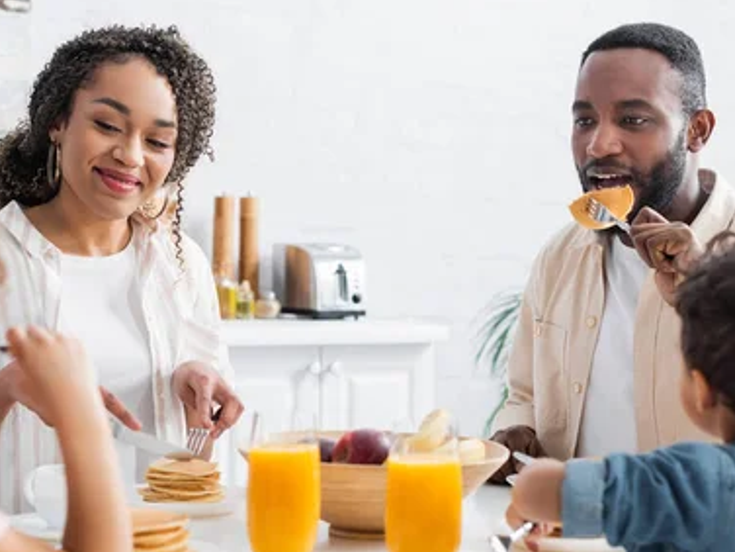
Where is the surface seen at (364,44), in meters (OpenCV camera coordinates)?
(-0.01, -0.66, 4.45)

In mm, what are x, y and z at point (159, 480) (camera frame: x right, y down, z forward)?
(-274, 269, 2051)

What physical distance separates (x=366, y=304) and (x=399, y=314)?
0.15 meters

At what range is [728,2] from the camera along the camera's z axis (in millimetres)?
5217

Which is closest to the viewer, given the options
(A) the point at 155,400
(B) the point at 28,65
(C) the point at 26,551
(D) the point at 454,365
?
(C) the point at 26,551

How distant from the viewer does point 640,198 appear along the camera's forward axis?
2.42m

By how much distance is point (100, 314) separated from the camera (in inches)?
94.6

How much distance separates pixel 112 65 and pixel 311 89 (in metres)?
1.95

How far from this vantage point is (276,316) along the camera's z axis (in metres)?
4.02

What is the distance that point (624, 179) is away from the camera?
242 cm

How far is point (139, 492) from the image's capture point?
2090 mm

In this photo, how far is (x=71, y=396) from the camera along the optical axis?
1.40 metres

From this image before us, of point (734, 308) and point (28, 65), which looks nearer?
point (734, 308)

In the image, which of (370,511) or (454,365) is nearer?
(370,511)

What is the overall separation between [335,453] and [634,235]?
51cm

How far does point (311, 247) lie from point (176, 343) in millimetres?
1653

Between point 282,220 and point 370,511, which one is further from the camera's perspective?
point 282,220

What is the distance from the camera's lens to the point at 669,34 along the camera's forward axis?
250cm

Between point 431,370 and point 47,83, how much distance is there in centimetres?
179

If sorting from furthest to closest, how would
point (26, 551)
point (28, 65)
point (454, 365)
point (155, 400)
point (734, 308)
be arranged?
point (454, 365), point (28, 65), point (155, 400), point (734, 308), point (26, 551)

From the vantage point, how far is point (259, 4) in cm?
423

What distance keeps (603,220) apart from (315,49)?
7.02ft

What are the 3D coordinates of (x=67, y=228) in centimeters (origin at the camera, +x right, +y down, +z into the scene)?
(-47, -8, 244)
